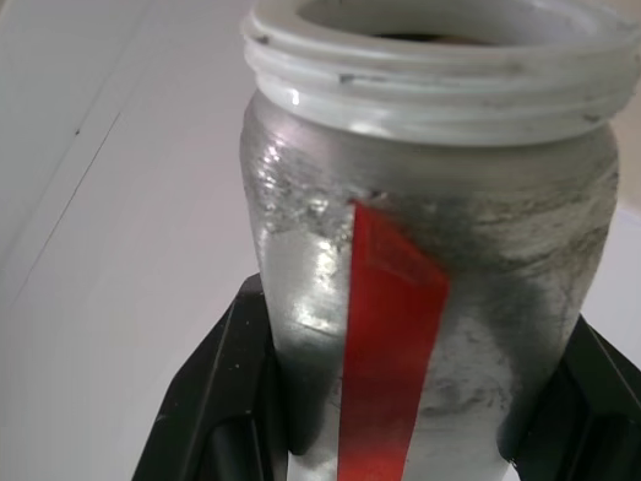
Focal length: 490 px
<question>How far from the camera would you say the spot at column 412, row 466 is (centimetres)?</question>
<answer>6.7</answer>
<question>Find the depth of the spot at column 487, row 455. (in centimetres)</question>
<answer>6.8</answer>
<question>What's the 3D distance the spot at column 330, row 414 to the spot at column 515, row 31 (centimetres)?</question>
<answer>5.6</answer>
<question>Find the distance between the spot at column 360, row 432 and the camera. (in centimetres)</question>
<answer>6.3</answer>
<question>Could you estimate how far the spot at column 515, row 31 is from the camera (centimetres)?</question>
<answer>6.2</answer>
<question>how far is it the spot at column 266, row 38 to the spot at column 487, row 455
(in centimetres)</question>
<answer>6.4</answer>
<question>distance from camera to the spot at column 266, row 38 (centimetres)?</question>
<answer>5.4</answer>
